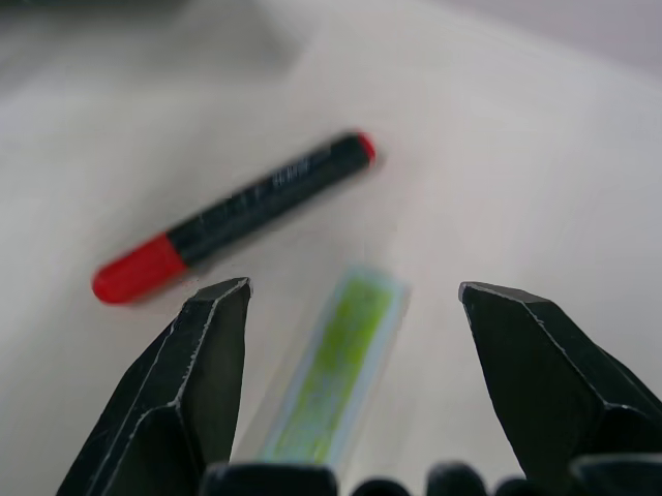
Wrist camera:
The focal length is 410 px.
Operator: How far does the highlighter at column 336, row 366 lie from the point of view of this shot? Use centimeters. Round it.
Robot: 15 centimeters
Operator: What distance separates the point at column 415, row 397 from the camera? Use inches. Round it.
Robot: 6 inches
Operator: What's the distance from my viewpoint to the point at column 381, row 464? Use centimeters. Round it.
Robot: 14 centimeters
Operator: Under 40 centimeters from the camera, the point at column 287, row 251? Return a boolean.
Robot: true
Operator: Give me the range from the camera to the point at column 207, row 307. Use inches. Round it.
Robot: 3 inches
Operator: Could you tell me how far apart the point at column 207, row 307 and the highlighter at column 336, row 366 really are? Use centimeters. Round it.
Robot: 9 centimeters
